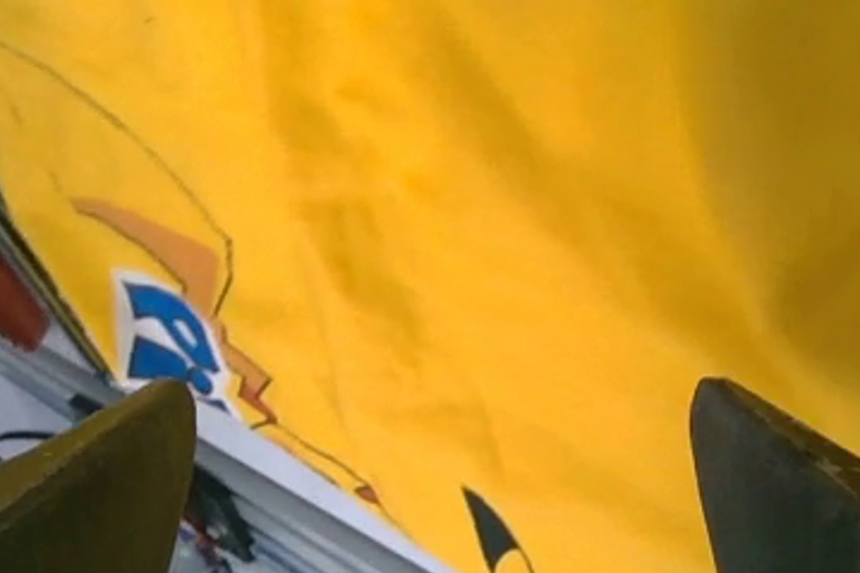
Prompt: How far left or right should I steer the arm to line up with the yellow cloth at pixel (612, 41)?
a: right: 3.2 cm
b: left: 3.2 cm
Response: a

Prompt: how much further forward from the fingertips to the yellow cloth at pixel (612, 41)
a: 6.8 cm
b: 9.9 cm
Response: a

